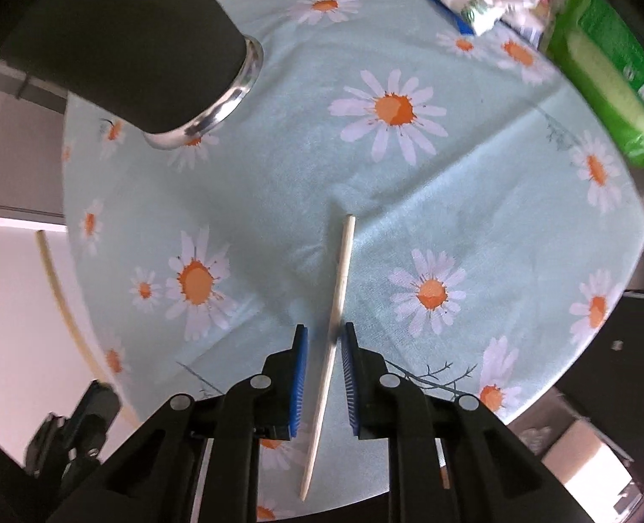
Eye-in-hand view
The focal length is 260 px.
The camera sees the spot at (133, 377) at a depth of 16.2 cm.
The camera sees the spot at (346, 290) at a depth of 12.9 cm.
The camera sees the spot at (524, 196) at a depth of 11.1 cm.
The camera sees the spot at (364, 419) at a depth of 6.2 cm.
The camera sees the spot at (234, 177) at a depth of 14.4 cm.
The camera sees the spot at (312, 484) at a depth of 12.9 cm.
